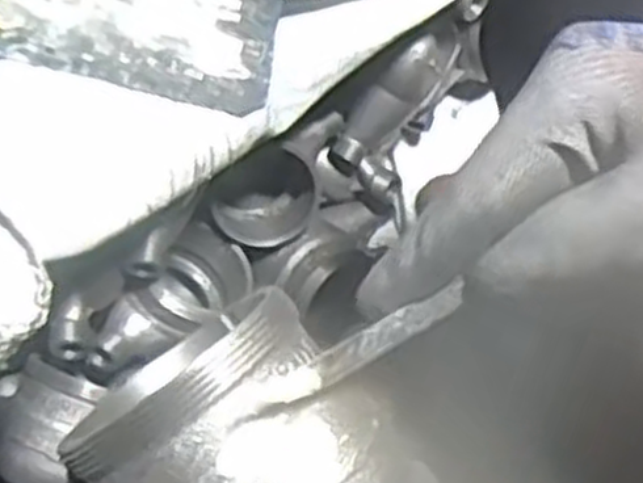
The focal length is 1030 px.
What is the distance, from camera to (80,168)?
568 millimetres

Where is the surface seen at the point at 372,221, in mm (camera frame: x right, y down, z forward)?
(39, -15, 790)

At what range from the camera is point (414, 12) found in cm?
65.5

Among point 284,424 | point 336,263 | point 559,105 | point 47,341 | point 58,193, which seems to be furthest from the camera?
point 336,263

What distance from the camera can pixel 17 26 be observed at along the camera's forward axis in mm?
585

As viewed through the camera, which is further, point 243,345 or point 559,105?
point 243,345

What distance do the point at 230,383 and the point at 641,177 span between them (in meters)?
0.12

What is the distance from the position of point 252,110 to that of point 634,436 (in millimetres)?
363

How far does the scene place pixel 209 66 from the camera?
603 millimetres

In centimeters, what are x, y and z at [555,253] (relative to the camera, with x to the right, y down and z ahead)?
(5.9, 0.3, 25.5)

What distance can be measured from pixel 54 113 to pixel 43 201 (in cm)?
5.0

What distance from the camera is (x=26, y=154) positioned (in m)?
0.56

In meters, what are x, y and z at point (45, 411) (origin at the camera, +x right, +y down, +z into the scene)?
(-0.165, 0.104, 0.642)

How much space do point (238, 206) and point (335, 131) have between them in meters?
0.09

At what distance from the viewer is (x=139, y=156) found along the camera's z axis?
57.9 centimetres

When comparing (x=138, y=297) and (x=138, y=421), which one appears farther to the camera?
(x=138, y=297)

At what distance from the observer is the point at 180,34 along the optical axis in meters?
0.61

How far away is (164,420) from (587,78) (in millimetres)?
137

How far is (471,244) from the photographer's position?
0.860ft

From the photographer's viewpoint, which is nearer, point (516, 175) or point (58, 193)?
point (516, 175)

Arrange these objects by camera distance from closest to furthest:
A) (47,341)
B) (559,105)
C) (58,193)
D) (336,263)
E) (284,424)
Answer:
(559,105), (284,424), (58,193), (47,341), (336,263)

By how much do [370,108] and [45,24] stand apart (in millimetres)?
236

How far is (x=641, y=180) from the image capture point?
24.0cm
